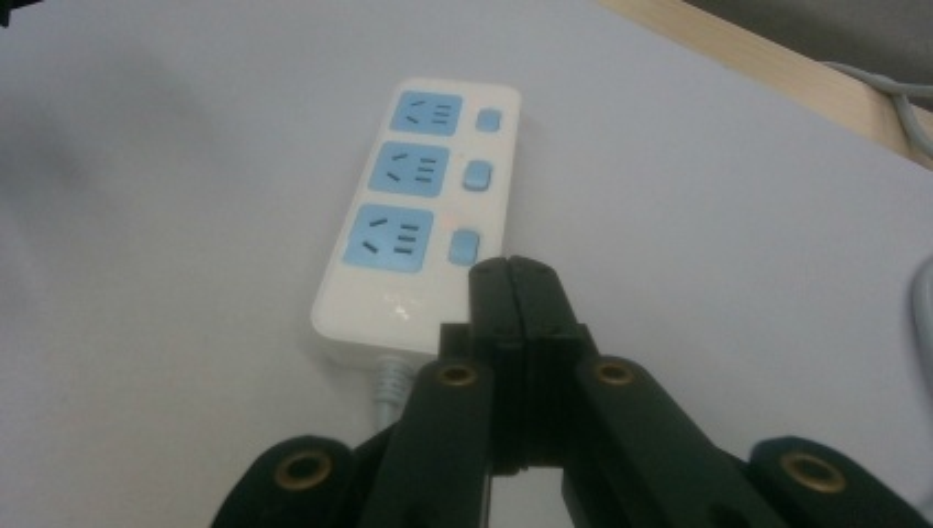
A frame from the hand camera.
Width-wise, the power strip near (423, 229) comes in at 2.8 inches.
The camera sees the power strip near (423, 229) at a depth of 8.3 inches.
